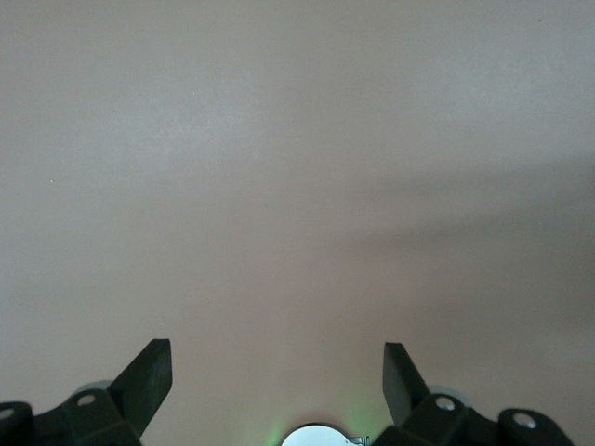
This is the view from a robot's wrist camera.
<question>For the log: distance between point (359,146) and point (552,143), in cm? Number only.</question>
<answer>32.0</answer>
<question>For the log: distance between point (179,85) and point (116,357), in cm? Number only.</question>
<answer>51.1</answer>
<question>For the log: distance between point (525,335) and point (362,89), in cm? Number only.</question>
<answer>53.6</answer>
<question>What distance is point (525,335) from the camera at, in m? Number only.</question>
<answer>0.662</answer>
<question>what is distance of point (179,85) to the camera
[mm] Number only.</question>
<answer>576</answer>
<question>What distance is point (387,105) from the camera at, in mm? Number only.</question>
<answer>580</answer>
